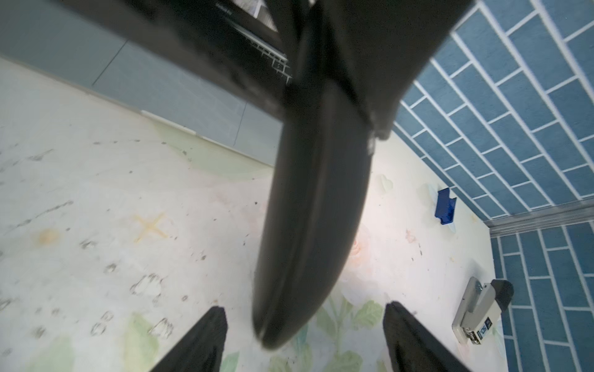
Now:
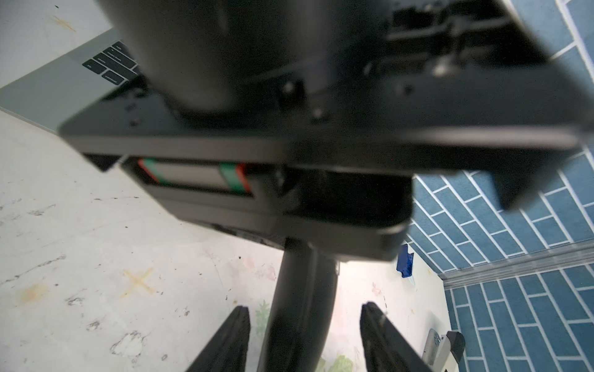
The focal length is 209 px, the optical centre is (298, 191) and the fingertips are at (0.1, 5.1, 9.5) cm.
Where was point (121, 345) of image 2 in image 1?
[140, 286]
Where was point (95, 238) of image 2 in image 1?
[100, 184]
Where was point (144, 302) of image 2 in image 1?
[158, 247]
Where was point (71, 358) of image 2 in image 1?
[94, 297]
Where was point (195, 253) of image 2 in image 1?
[207, 198]
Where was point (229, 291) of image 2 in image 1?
[246, 237]
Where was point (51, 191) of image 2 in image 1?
[48, 136]
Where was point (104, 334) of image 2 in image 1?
[122, 275]
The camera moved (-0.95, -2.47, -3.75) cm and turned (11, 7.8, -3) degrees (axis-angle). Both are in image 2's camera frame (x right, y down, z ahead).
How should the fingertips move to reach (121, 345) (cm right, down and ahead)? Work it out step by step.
Match in image 1: (140, 286)
Lens distortion: small
Without the rotation = (140, 286) rotated by (-11, -7.8, 3) degrees = (57, 346)
Parallax in x = 57 - 121 = -64 px
Pixels from centre = 57 - 298 = -241 px
Depth = (focal length · move right - pixels from centre · move ahead) / parallax = (209 · (-0.95) - (-241) · (-3.75)) / (-64) = (-198.55 - 903.75) / (-64) = -1102.3 / (-64) = 17.2 cm
Right of the camera ≈ -14.7 cm
Down from the camera ≈ 11.9 cm
From the fingertips = (right, down, depth) - fingertips = (-14.7, 11.9, 17.2) - (0.1, 5.1, 9.5) = (-14.8, 6.8, 7.7) cm
Would the fingertips close on that exact spot? no
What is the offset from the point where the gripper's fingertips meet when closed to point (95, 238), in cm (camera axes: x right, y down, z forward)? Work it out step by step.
Match in image 1: (100, 184)
Lens distortion: small
Without the rotation = (100, 184) rotated by (-11, -7.8, 3) degrees = (35, 214)
Parallax in x = 35 - 95 = -60 px
Pixels from centre = 35 - 298 = -263 px
Depth = (focal length · move right - pixels from centre · move ahead) / parallax = (209 · (-0.95) - (-263) · (-3.75)) / (-60) = (-198.55 - 986.25) / (-60) = -1184.8 / (-60) = 19.7 cm
Right of the camera ≈ -19.3 cm
Down from the camera ≈ 4.2 cm
From the fingertips = (right, down, depth) - fingertips = (-19.3, 4.2, 19.7) - (0.1, 5.1, 9.5) = (-19.4, -0.9, 10.2) cm
Would the fingertips close on that exact spot? no
